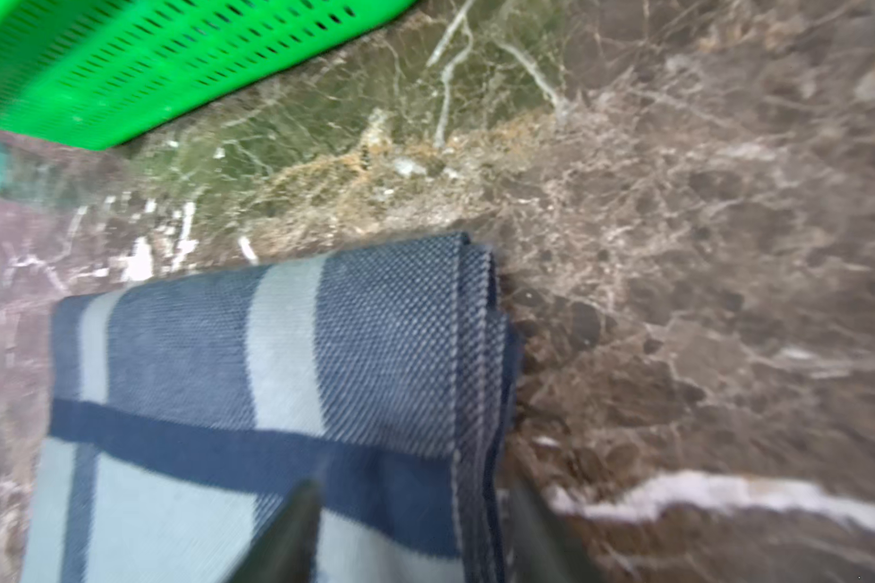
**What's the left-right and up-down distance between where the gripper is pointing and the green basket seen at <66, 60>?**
15.8 centimetres left and 10.6 centimetres up should do it.

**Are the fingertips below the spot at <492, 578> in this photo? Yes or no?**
No.

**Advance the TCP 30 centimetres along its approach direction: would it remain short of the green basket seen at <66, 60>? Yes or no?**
No

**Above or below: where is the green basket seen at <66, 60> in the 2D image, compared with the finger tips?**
In the 2D image, the green basket seen at <66, 60> is above the finger tips.

